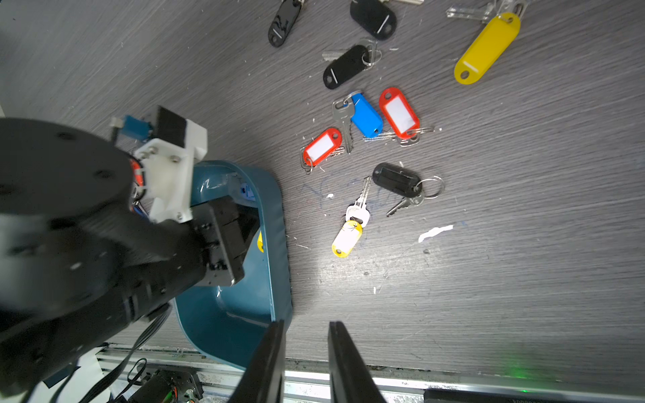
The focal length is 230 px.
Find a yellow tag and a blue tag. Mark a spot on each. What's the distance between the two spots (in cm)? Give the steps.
Yellow tag: at (498, 34), depth ≈ 17.4 cm
Blue tag: at (366, 118), depth ≈ 22.5 cm
Difference in the image plane ≈ 10.0 cm
Depth difference = 22.5 - 17.4 = 5.1 cm
Total distance = √(difference in the image plane² + depth difference²) = √(10.0² + 5.1²) = 11.2 cm
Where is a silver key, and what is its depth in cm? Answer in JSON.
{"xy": [415, 200], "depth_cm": 22.6}
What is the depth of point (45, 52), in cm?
43.9
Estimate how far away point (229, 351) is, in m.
0.286
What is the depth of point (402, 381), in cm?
27.3
